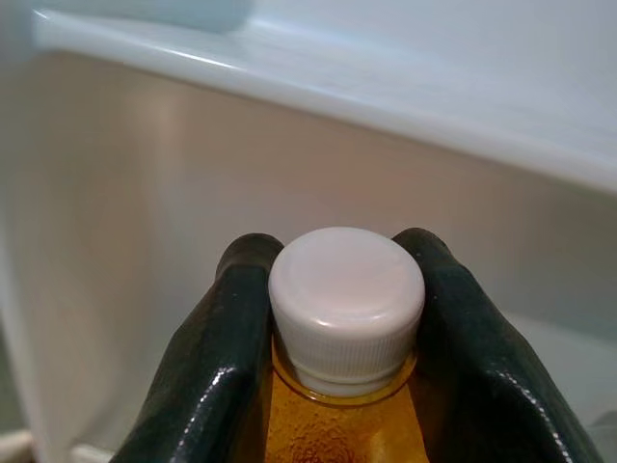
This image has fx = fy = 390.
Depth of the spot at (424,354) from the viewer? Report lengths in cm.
About 6.9cm

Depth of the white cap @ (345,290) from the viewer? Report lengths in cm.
About 6.6cm

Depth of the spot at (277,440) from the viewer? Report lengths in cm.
About 7.1cm

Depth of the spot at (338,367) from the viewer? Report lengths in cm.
About 6.3cm

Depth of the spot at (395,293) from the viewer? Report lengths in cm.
About 6.6cm

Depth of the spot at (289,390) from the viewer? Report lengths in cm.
About 6.8cm

